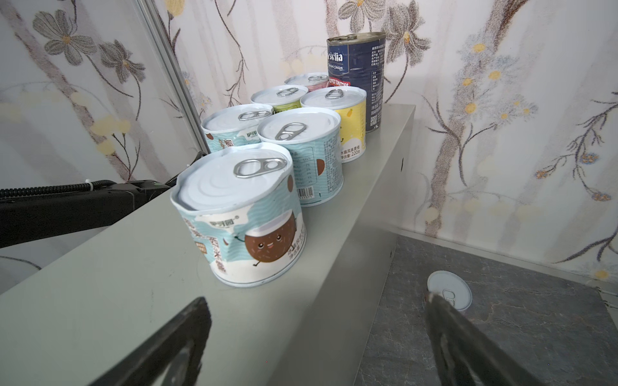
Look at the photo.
> Could you tell me how far to the left or right the short can at (x=282, y=97) is from the fingers, in inches? Positive means right.
-1.6
> Could you tell me how far to the left or right the pale-lidded can at (x=303, y=129) is from the fingers, in inches? Count right as positive.
-0.4
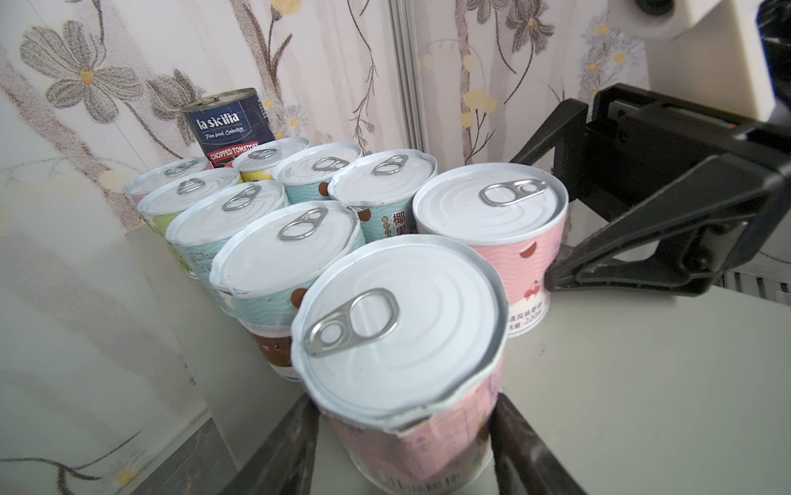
> Could you tell me how far to the left or right the tall tomato can at (x=226, y=117) is from the fingers, in inches? Positive means right.
-6.7
> Could you tell me how far to the left or right the pink can at (x=498, y=207) is from the fingers, in inches? Use signs: + is right.
1.9
